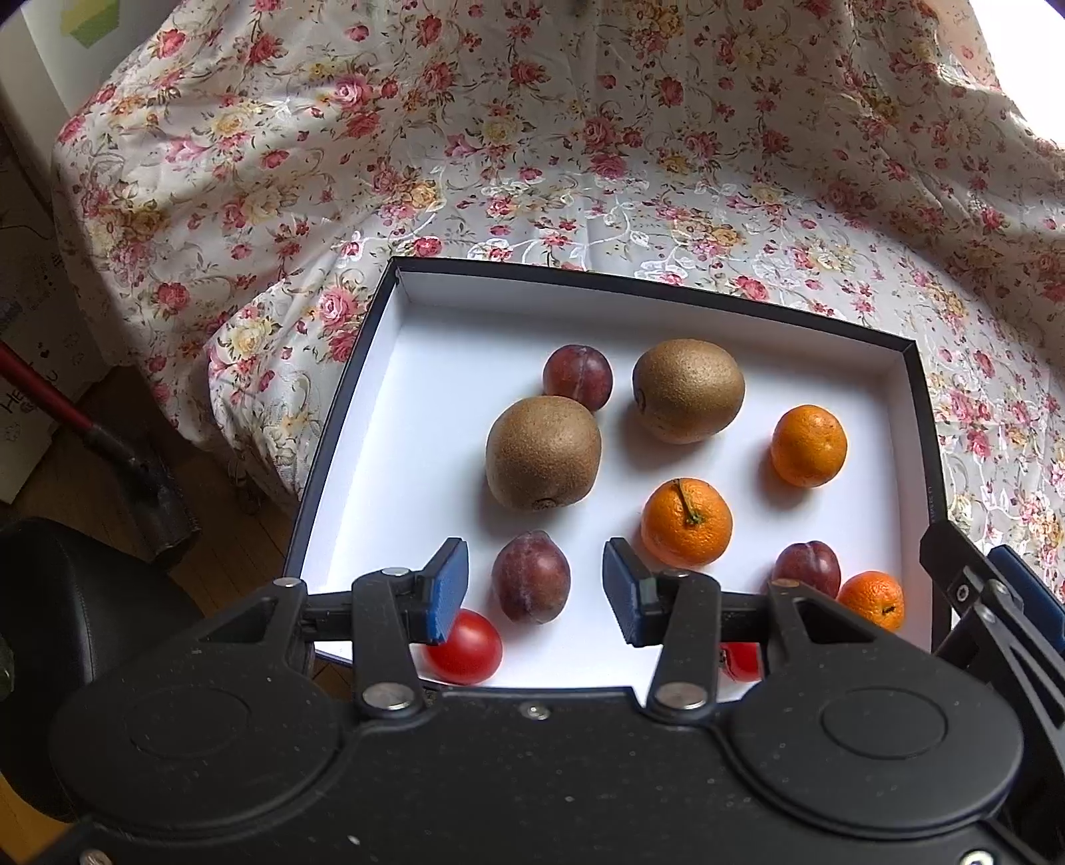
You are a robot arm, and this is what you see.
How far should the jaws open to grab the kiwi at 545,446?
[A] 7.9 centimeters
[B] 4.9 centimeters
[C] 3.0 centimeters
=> B
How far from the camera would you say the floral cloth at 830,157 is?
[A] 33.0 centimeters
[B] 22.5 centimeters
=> A
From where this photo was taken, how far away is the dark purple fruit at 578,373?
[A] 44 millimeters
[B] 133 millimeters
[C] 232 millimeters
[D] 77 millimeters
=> C
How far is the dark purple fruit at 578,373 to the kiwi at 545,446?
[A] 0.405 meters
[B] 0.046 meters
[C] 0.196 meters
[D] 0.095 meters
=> B
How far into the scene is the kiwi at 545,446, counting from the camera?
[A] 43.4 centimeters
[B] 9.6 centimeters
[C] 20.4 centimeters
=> C
